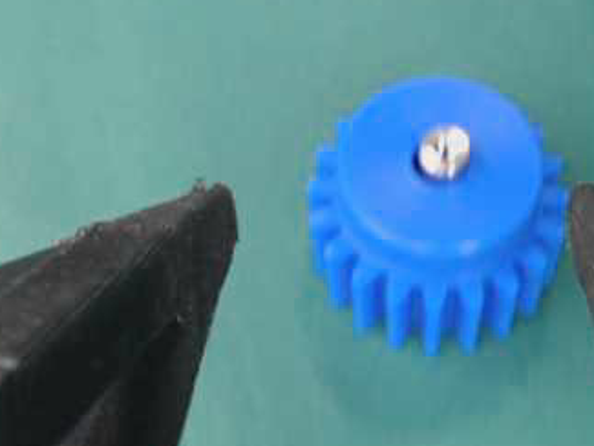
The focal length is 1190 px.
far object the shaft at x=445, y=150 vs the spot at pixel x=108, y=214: the spot at pixel x=108, y=214
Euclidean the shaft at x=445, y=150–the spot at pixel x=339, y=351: 6 cm
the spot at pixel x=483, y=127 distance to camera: 28 cm
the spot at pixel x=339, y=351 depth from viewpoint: 30 cm
